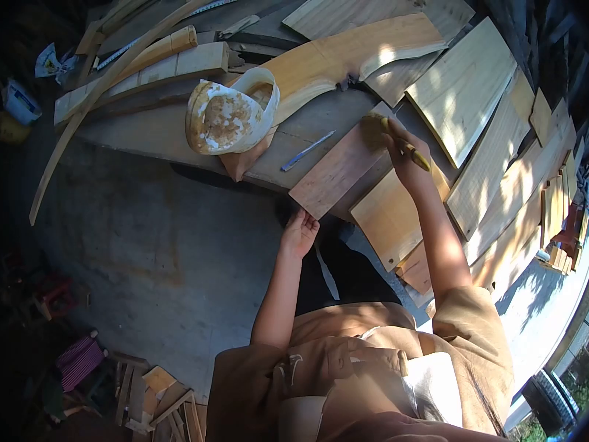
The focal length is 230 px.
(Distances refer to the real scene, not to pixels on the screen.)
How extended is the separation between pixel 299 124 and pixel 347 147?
0.108 metres

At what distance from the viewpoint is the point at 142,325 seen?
4.506 ft

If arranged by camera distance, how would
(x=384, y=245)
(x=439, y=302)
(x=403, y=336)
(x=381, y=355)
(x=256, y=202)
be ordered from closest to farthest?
(x=381, y=355) → (x=403, y=336) → (x=439, y=302) → (x=384, y=245) → (x=256, y=202)

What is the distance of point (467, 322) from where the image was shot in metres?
0.204

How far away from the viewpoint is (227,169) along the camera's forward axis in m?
0.436

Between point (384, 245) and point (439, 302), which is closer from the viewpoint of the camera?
point (439, 302)

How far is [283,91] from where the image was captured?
0.381m

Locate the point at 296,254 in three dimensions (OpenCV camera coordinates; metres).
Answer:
(0.005, 0.070, 0.466)

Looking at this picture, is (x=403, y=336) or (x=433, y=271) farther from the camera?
(x=433, y=271)

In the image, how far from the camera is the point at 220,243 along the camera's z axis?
1.227 m

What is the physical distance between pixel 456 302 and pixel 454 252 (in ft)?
0.267

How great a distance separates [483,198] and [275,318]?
595mm

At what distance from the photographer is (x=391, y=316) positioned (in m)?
0.469

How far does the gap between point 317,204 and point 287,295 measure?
191 mm

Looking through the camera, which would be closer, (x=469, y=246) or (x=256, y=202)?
(x=469, y=246)

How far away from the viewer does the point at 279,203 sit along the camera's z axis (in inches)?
44.98

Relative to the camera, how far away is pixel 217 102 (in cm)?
21.3

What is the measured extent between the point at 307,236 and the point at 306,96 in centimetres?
29.4

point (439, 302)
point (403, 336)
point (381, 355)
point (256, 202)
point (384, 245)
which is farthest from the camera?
point (256, 202)

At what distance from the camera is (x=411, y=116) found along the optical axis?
1.402 ft

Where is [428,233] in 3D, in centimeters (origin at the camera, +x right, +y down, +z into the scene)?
(21.8, 1.9, 32.2)

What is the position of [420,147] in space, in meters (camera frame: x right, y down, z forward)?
(0.185, -0.108, 0.284)

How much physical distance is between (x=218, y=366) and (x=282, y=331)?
0.140 m
